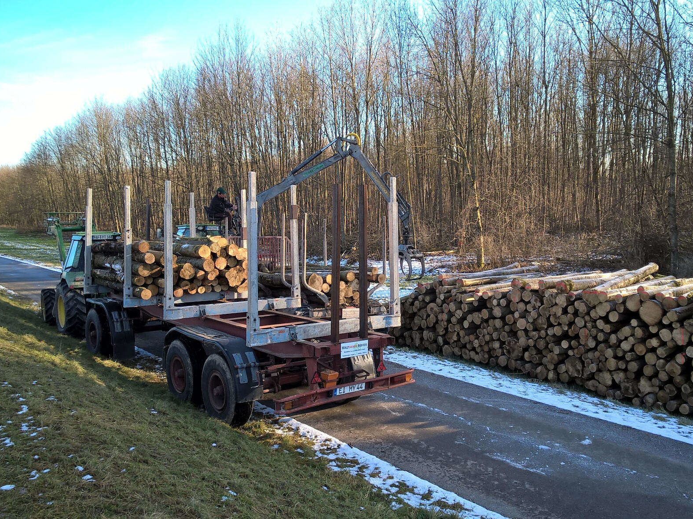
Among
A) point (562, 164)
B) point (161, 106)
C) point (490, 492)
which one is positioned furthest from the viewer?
point (161, 106)

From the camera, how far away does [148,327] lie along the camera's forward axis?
931 cm

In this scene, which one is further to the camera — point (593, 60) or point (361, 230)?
point (593, 60)

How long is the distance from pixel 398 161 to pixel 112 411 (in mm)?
24841

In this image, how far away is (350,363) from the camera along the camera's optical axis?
5.77m

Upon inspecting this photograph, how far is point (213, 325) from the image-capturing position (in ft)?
23.0

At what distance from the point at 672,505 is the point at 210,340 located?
4.86m

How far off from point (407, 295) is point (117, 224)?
37.0m

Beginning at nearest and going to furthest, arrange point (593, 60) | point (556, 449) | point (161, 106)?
point (556, 449)
point (593, 60)
point (161, 106)

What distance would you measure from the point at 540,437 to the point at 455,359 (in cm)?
369

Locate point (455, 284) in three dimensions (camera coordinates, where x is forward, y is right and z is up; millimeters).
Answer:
(9729, 2090, -481)

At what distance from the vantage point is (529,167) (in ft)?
83.2

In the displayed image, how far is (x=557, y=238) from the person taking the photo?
2051 cm

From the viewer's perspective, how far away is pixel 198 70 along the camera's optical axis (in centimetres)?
3123

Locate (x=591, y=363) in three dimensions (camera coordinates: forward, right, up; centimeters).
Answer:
(739, 362, -154)

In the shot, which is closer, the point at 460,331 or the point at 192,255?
the point at 192,255

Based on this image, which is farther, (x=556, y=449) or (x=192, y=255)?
(x=192, y=255)

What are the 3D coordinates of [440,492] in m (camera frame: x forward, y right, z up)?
(4.43, 0.82, -2.04)

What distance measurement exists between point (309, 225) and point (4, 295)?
13.7 meters

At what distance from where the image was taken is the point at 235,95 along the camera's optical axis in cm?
2961

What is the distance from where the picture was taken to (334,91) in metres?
25.9

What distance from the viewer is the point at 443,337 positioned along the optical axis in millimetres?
9656

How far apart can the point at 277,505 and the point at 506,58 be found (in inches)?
1105
